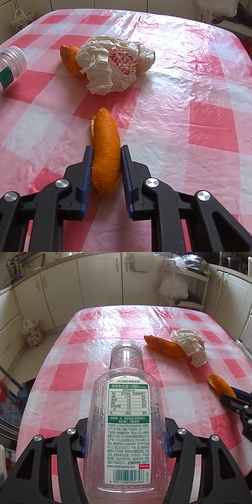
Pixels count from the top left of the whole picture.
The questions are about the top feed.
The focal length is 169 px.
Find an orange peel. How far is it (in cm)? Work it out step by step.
Position in the image: (106, 146)
Opposite edges: (93, 152), (120, 151)
Span in the image = √((120 − 93)² + (152 − 151)²) = 27 px
Physical span ≈ 1.9 cm
Depth = focal length × physical span ÷ span in the image = 169 × 1.9 ÷ 27 = 11.9 cm
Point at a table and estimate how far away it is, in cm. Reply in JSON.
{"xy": [203, 97], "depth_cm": 16.3}
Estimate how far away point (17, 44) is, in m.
0.283
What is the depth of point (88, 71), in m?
0.163
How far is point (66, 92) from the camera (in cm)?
18.0
